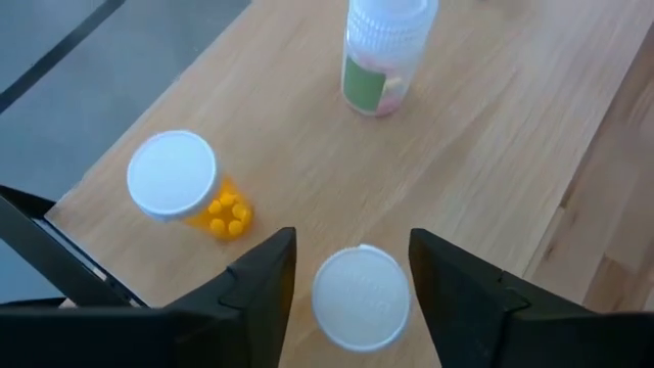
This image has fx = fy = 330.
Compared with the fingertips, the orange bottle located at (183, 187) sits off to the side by 51 millimetres left.
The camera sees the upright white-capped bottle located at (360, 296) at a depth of 81 millimetres.
